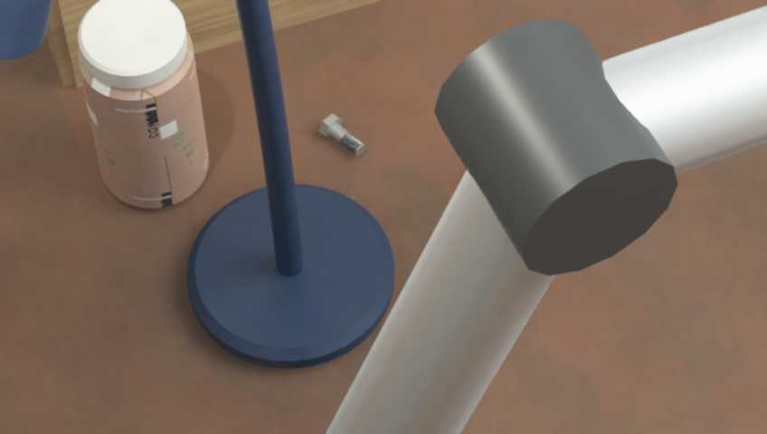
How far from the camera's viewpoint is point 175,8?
123.3 cm

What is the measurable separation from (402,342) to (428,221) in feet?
1.142

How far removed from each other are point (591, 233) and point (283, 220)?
0.357 meters

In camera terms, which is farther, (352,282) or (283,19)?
(283,19)

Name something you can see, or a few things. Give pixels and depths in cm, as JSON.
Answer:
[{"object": "bolt", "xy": [340, 134], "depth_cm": 133.0}]

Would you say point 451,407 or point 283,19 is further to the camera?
point 283,19

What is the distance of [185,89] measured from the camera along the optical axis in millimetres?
1242

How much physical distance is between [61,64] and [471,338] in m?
0.476

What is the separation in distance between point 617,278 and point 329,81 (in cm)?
20.5

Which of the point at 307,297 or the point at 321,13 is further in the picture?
the point at 321,13

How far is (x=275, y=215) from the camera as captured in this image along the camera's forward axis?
4.009 ft

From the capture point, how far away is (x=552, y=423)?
124.1cm

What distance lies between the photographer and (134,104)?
4.030 ft

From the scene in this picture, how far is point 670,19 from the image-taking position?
1.381 meters

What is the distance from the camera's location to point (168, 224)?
4.304ft

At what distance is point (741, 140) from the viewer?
91.1 centimetres

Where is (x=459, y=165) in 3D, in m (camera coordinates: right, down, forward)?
(0.042, -0.028, 1.329)

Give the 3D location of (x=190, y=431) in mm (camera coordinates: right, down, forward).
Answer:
(-100, 112, 1242)
